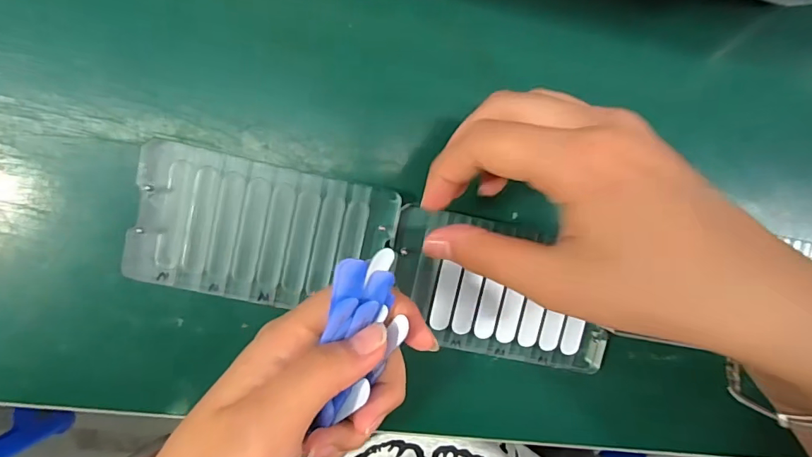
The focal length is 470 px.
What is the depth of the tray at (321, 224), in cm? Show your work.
Opposite edges: (126, 232), (607, 336)
Physical size ≈ 25.1 cm
Apparent size = √((607 − 126)² + (336 − 232)²) = 492 px
Depth = focal length × physical size ÷ apparent size = 470 × 25.1 ÷ 492 = 24.0 cm
